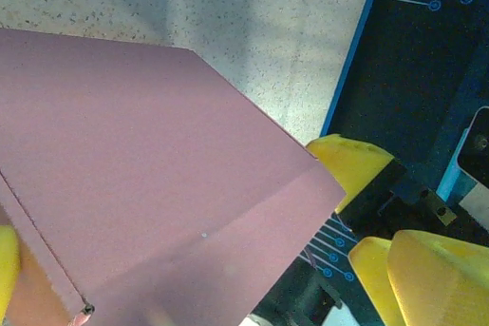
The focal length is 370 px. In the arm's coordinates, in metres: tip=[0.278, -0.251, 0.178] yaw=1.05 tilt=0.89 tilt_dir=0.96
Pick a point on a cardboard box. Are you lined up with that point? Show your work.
Cardboard box: at (160, 202)
Where the gripper would land, going straight down: (92, 171)
Gap right in the picture ≈ 0.013 m
Gap up in the picture ≈ -0.013 m
Picture right, in the arm's axes = (cos(yaw), sin(yaw)) = (cos(1.05), sin(1.05)) = (0.498, 0.867)
Picture up, in the arm's axes = (-sin(yaw), cos(yaw)) = (-0.867, 0.498)
Move = gap right × picture right + gap up × picture up = 0.013 × (0.498, 0.867) + (-0.013) × (-0.867, 0.498) = (0.018, 0.005) m
Goal = tip + move = (0.278, -0.251) + (0.018, 0.005) = (0.296, -0.246) m
Length of the move = √(0.018² + 0.005²) = 0.019 m
Lined up (within 0.02 m)? 0.019 < 0.02, so yes
